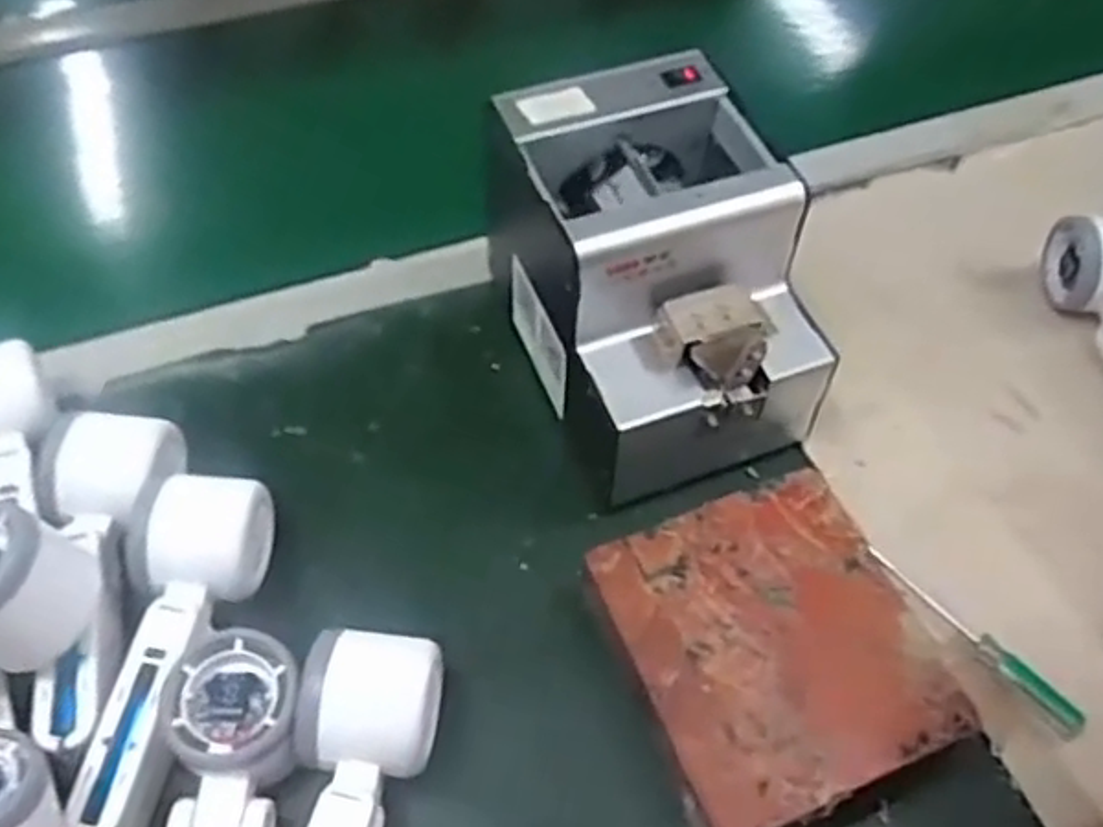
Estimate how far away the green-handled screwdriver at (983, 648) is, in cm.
52.3
